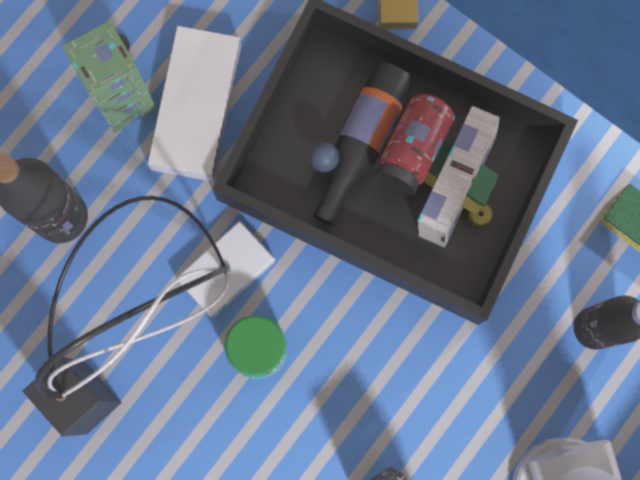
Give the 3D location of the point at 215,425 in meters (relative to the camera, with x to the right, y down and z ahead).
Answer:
(-0.141, 0.249, 1.442)

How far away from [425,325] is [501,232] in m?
0.168

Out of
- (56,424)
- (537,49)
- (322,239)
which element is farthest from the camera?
(537,49)

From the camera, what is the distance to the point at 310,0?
4.799 feet

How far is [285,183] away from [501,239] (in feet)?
1.017

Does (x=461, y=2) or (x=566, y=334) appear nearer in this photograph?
(x=566, y=334)

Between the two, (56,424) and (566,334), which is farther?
(566,334)

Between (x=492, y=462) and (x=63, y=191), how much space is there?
26.23 inches

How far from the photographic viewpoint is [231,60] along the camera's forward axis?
148.3 cm

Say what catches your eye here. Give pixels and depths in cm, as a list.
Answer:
- ball (324, 157): 142.2 cm
- box (110, 76): 132.6 cm

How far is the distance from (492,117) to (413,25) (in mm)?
200

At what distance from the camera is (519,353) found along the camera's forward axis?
1.466 metres

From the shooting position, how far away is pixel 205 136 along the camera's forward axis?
1.465 metres

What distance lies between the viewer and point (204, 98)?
147.3 cm

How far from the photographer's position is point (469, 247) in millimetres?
1485

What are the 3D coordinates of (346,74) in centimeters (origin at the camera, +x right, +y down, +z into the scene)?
(3.8, -23.5, 152.2)

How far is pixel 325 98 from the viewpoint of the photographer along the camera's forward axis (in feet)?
4.972

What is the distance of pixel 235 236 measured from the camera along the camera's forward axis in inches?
57.16
